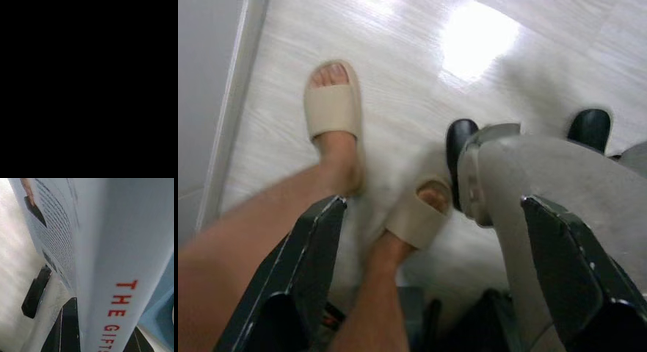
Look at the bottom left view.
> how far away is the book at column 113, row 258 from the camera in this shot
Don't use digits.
Four centimetres
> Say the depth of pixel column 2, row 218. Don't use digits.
Fifty-nine centimetres
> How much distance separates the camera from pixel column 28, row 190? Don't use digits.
Twelve centimetres
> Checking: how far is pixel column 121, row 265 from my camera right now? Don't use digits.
Four centimetres
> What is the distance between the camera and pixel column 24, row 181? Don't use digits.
Twelve centimetres
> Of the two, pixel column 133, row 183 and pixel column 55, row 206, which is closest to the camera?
Pixel column 133, row 183
